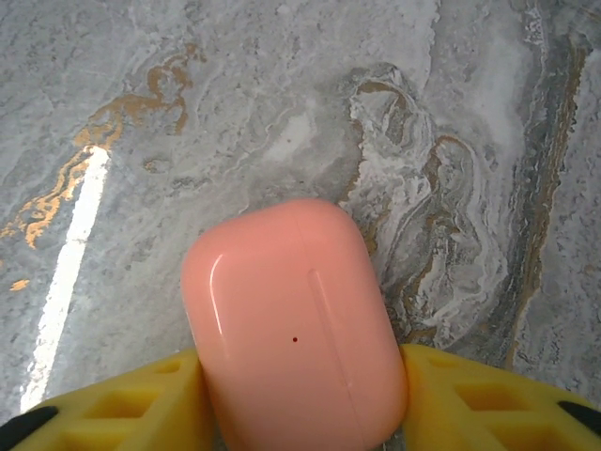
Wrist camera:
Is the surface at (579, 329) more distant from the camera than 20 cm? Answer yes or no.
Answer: no
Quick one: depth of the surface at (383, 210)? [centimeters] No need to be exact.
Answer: 10 cm
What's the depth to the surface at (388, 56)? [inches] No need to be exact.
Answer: 4 in
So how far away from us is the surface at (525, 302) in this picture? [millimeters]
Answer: 102 mm
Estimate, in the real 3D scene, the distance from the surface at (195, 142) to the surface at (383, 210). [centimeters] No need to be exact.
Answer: 6 cm
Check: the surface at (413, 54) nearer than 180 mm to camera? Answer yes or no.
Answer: yes
